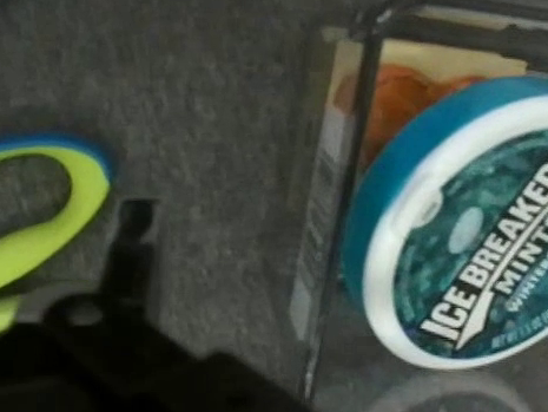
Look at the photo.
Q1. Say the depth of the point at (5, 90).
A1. It's 23 cm away.

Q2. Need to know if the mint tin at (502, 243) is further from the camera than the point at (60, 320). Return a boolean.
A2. True

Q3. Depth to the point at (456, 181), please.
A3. The camera is 19 cm from the point at (456, 181).

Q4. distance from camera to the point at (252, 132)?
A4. About 24 cm from the camera.

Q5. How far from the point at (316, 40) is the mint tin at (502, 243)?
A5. Roughly 7 cm in a straight line.

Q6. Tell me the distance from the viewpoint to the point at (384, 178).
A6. Its depth is about 20 cm.

